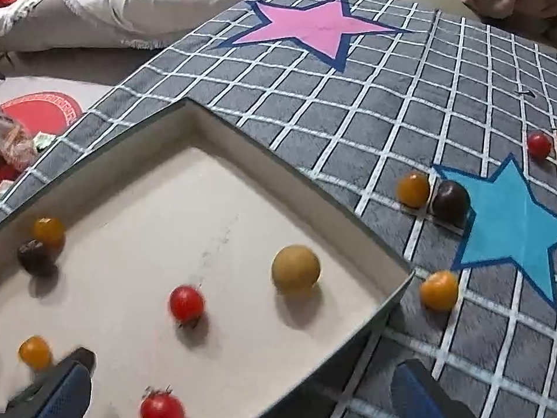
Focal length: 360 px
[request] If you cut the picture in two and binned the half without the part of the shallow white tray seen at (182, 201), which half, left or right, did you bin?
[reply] Right
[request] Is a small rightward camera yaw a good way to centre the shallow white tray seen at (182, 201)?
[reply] No
